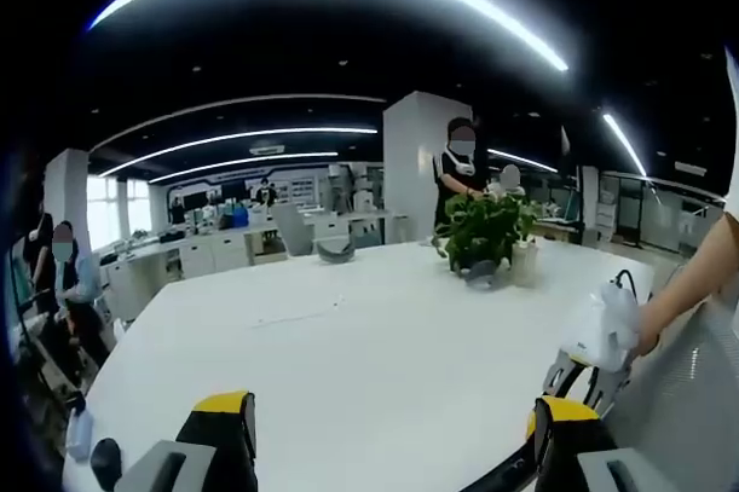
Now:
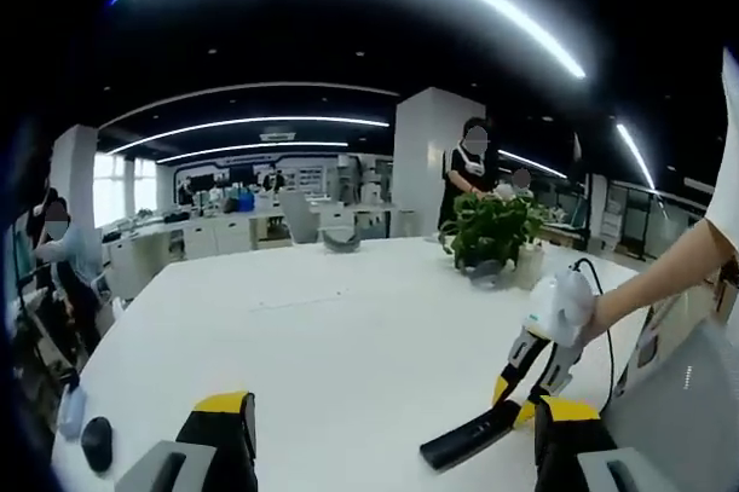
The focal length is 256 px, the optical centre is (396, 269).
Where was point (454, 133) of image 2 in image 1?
[441, 135]
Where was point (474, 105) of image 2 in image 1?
[460, 106]
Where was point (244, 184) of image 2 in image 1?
[238, 199]
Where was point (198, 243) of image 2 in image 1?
[195, 261]
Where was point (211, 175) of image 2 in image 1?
[203, 193]
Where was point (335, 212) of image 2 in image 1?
[329, 222]
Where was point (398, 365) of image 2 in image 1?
[397, 372]
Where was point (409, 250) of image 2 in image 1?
[403, 256]
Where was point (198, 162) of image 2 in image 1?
[190, 180]
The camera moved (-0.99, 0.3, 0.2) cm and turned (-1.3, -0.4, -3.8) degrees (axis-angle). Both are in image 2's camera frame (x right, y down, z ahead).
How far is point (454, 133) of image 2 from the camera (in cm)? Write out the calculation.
Same point in image 1: (441, 135)
Lens distortion: too large to triangulate
Depth by eye ≈ 242.6 cm
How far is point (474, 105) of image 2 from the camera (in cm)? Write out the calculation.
Same point in image 1: (460, 106)
Lens distortion: too large to triangulate
Depth by eye ≈ 240.2 cm
